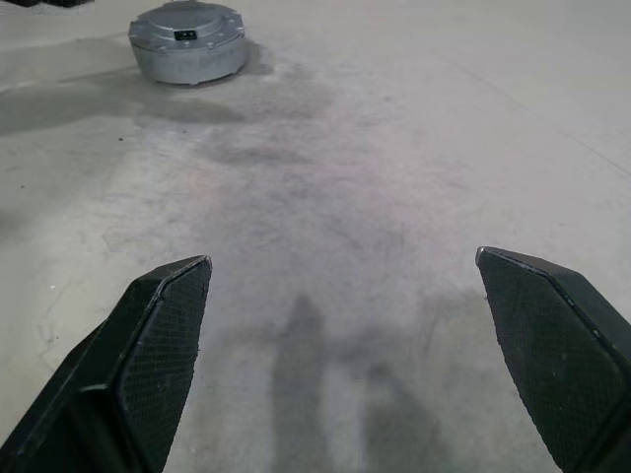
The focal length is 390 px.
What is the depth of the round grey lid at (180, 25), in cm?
30.0
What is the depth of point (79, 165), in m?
0.251
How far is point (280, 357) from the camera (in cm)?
16.3
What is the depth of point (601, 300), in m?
0.068
